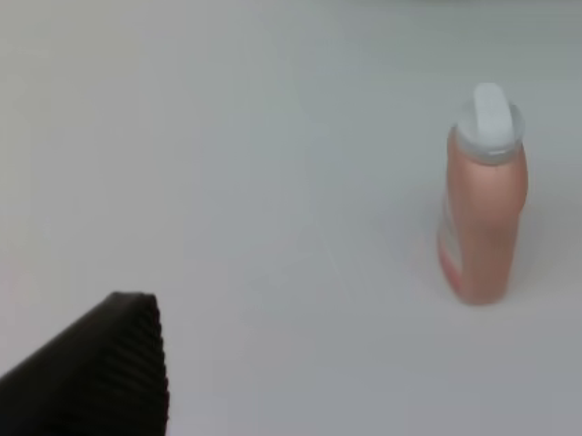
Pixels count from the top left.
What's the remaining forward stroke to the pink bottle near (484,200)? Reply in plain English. Ignoring sideways offset, the pink bottle near (484,200) is ahead of the fingertips along the tool axis by 0.197m.
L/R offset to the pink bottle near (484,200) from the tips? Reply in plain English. The left-right offset of the pink bottle near (484,200) with respect to the end effector is 0.028m right.
